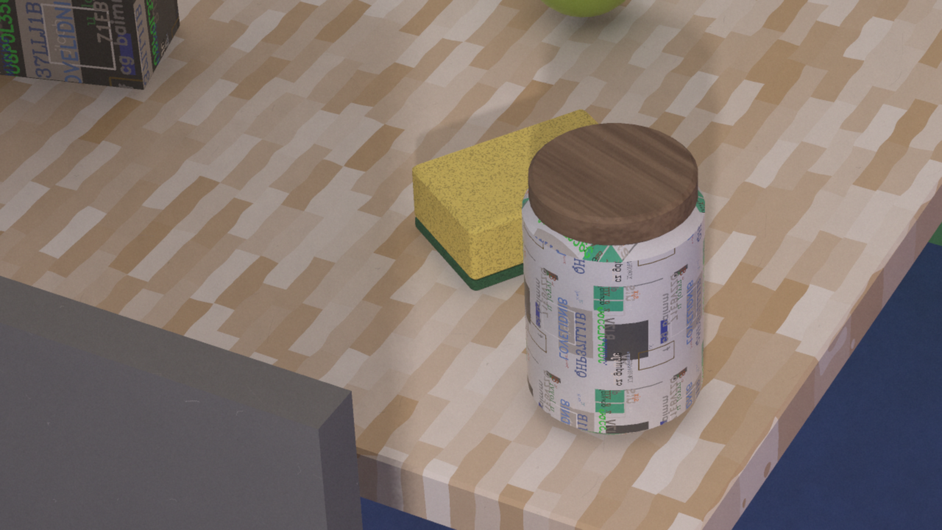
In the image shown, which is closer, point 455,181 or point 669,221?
point 669,221

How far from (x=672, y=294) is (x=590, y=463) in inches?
3.49

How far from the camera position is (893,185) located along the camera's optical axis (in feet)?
4.884

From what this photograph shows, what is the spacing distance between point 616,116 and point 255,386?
644 mm

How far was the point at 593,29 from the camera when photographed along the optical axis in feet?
5.279

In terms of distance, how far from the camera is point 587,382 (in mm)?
1324

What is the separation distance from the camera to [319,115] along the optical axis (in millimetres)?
1555

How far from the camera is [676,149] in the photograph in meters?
1.310

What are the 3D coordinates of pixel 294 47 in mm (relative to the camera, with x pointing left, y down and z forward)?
(94, -116, 1606)

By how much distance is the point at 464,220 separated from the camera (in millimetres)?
1418

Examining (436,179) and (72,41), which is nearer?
(436,179)

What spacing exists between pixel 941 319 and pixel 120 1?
1334 millimetres

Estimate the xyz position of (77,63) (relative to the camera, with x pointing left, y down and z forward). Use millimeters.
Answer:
(206, -105, 1578)

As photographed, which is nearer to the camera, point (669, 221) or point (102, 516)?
point (102, 516)

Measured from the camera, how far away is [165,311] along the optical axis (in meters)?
1.431

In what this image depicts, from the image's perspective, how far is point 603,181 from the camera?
1293 mm

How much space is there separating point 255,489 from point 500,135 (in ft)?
2.020

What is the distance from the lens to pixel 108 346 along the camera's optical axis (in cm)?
94.5

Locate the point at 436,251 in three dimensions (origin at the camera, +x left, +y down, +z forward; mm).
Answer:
(17, -7, 1460)

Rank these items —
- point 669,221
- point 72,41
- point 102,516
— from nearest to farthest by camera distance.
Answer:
point 102,516, point 669,221, point 72,41

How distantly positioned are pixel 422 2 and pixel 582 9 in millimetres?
95

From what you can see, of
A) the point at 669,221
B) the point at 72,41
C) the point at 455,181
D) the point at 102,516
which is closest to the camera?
the point at 102,516
